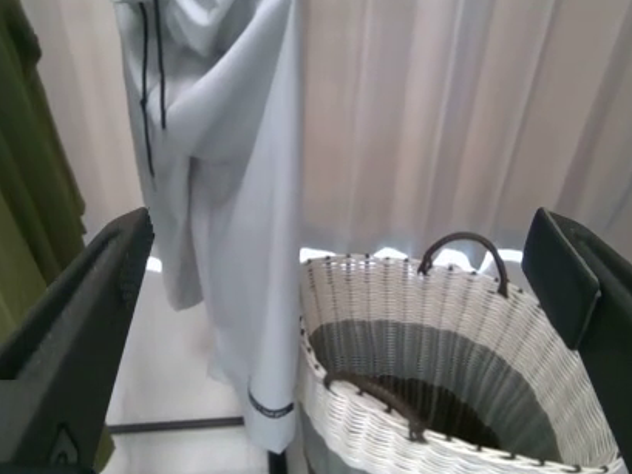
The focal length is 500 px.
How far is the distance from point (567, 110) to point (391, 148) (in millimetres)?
519

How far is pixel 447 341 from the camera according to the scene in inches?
37.04

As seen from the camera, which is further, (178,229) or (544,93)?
(544,93)

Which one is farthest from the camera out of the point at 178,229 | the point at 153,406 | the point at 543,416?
the point at 153,406

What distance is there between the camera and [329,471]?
0.76m

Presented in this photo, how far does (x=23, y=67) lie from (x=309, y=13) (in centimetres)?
71.1

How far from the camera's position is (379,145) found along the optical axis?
139.2 centimetres

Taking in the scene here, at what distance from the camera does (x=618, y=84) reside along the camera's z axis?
1.41 m

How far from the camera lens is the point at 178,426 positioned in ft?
3.53

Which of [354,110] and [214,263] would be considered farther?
[354,110]

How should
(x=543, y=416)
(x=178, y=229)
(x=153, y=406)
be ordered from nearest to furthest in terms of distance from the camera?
1. (x=178, y=229)
2. (x=543, y=416)
3. (x=153, y=406)

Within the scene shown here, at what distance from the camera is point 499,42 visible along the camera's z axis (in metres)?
1.27

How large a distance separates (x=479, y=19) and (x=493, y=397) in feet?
2.93

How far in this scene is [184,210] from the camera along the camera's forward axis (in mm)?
641

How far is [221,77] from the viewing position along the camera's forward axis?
456 mm

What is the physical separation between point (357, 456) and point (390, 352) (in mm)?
317

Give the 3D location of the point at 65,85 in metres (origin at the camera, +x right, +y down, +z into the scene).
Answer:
(-0.630, -0.382, 1.228)

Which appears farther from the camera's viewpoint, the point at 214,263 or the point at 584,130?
the point at 584,130

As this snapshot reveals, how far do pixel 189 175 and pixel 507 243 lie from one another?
52.52 inches

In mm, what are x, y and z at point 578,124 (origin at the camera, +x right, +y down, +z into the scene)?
(767, -331, 1461)

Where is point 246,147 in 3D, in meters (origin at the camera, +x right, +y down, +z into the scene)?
(-0.072, -0.093, 0.514)

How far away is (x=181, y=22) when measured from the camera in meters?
0.47

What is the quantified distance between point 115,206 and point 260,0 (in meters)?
1.17
